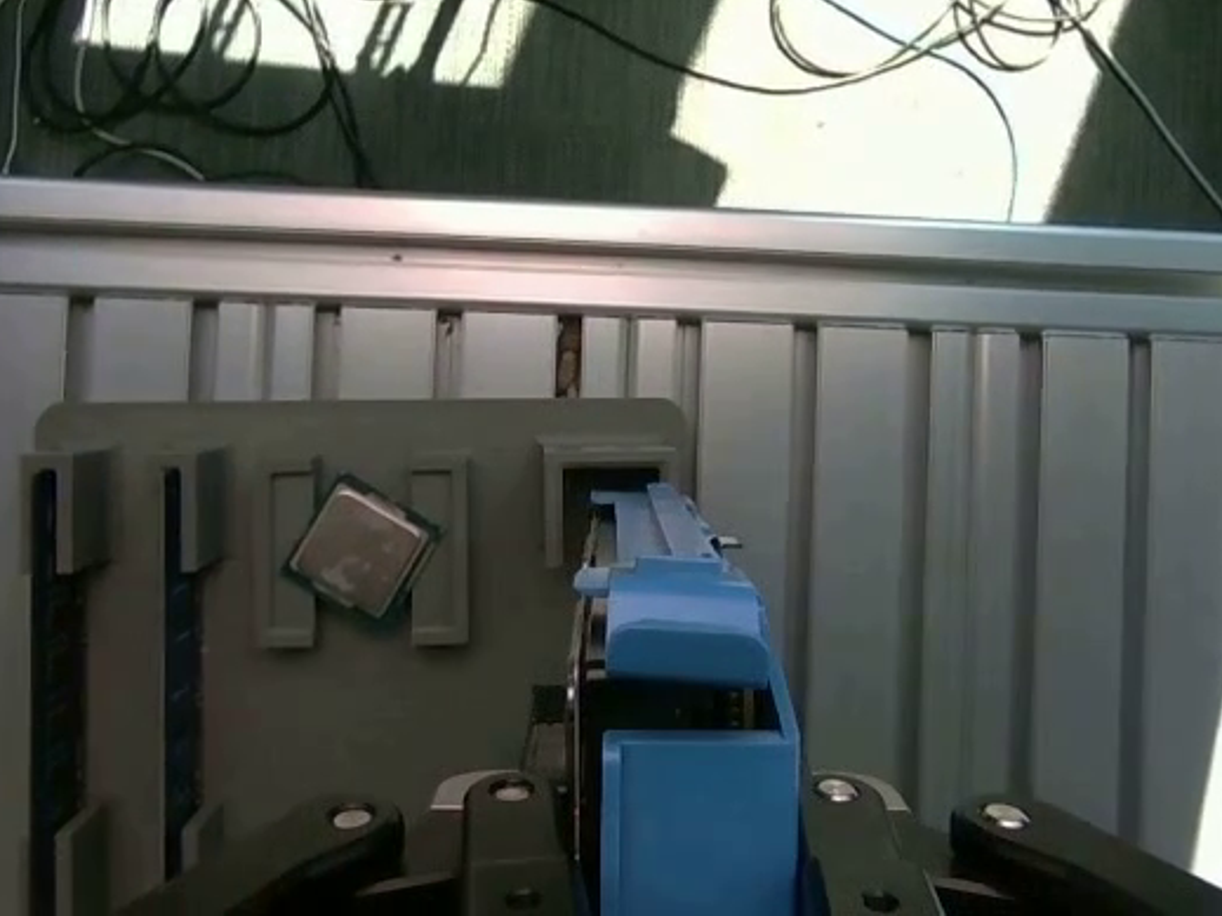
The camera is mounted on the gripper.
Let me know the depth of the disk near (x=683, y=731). Maybe 11.1cm.
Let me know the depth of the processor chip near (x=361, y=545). Maybe 28.6cm.
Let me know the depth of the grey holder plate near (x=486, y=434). Maybe 30.0cm.
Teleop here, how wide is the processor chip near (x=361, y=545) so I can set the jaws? Just about 3.7cm.
